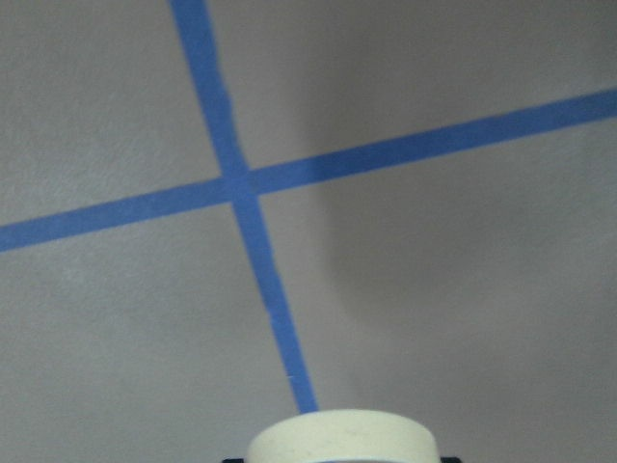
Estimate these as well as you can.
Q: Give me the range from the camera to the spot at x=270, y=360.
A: Approximately 8.5 in.
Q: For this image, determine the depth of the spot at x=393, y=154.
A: Approximately 6.6 in.
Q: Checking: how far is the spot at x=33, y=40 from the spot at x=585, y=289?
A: Approximately 8.8 in.
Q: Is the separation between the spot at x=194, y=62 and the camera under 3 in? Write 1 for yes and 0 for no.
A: 0
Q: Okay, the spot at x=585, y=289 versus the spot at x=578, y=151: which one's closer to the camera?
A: The spot at x=578, y=151.
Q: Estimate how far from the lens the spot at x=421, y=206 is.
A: Approximately 7.0 in.
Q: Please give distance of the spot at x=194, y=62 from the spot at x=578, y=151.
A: Approximately 5.3 in.
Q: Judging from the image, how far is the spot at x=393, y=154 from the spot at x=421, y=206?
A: Approximately 0.9 in.
